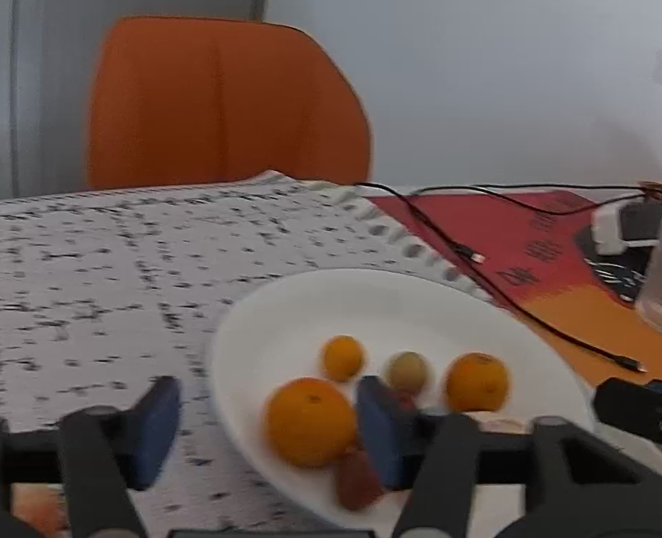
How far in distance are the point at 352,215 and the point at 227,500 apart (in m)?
0.334

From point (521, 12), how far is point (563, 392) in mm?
850

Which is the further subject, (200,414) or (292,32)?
(292,32)

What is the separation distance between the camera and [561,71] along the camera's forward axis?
840mm

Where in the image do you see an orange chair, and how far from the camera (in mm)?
[225,106], 786 mm

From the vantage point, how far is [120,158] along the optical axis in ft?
2.036

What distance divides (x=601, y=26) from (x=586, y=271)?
0.491 metres

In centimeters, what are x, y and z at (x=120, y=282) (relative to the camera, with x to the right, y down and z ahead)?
(-14.3, 1.0, 34.1)

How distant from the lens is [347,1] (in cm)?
129.9

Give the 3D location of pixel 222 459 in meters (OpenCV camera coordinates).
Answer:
(-0.050, 0.090, 0.236)

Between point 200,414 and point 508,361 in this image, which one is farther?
point 508,361

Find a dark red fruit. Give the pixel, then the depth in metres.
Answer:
(356, 480), 0.212 metres

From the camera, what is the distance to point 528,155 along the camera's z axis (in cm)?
93.9

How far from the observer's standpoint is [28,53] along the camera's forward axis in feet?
4.238

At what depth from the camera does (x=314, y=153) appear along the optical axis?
2.790 ft

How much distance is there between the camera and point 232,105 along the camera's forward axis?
0.791 m

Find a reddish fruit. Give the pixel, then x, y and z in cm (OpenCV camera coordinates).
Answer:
(37, 510), at (-11.4, 9.8, 17.2)

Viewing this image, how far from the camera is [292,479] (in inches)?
8.06

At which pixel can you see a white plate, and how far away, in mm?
(276, 327), 295 mm

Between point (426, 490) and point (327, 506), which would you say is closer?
point (426, 490)

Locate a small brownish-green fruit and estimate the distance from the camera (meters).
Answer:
(409,369), 0.285 meters

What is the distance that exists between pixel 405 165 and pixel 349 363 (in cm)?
99.4
